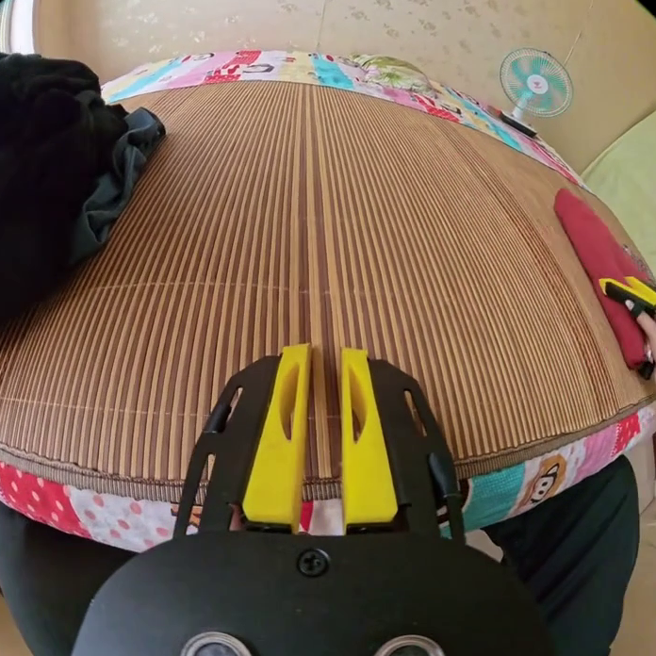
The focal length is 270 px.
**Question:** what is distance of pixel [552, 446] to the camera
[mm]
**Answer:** About 183 millimetres

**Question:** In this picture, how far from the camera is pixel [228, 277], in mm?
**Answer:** About 205 millimetres

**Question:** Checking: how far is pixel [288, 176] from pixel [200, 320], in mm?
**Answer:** About 216 millimetres

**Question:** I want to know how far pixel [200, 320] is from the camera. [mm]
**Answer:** About 181 millimetres

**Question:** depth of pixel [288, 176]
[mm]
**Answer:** About 295 millimetres

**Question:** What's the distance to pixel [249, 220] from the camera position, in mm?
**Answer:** About 243 millimetres

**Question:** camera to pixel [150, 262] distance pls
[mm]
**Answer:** About 201 millimetres

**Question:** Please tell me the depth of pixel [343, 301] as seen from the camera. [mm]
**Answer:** About 214 millimetres

